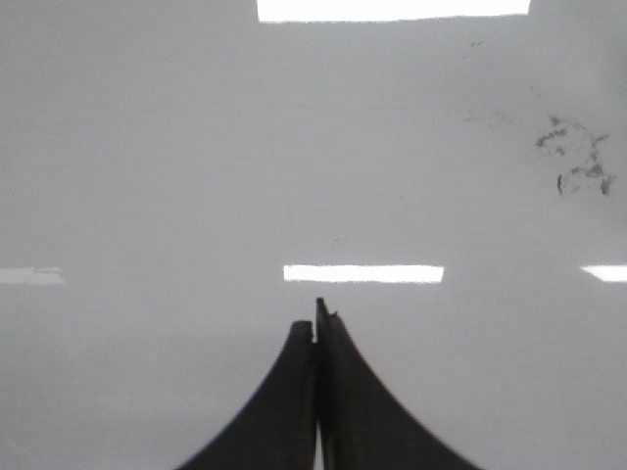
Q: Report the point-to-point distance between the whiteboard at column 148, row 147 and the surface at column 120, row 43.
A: 8.5 cm
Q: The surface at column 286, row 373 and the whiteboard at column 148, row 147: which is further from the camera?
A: The whiteboard at column 148, row 147
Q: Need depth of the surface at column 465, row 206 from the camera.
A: 33.7 cm
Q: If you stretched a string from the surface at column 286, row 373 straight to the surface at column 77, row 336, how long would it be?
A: 29.5 cm
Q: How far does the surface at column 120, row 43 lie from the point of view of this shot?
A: 36.7 cm
